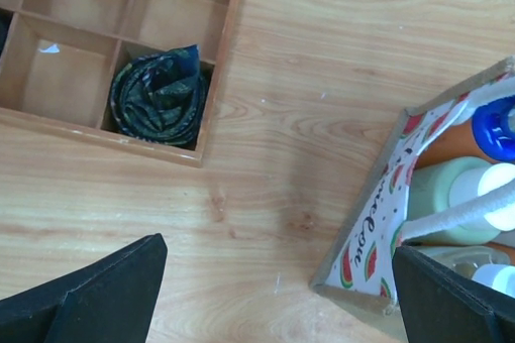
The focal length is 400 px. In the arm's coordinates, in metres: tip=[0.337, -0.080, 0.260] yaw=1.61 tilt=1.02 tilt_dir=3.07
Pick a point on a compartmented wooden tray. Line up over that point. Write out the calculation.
Compartmented wooden tray: pixel (82, 15)
Going straight down, the gripper lands at: (234, 252)
Gap right in the image ≈ -0.156 m
Gap up in the image ≈ 0.221 m
Image right, in the arm's axes = (cos(yaw), sin(yaw)) = (cos(1.61), sin(1.61)) = (-0.039, 0.999)
Image up, in the arm's axes = (-sin(yaw), cos(yaw)) = (-0.999, -0.039)
Move = gap right × image right + gap up × image up = -0.156 × (-0.039, 0.999) + 0.221 × (-0.999, -0.039) = (-0.215, -0.164) m
New position = tip + move = (0.337, -0.080) + (-0.215, -0.164) = (0.122, -0.244) m
Length of the move = √((-0.215)² + (-0.164)²) = 0.270 m
Lined up to begin with (within 0.02 m)? 0.270 ≥ 0.02, so no
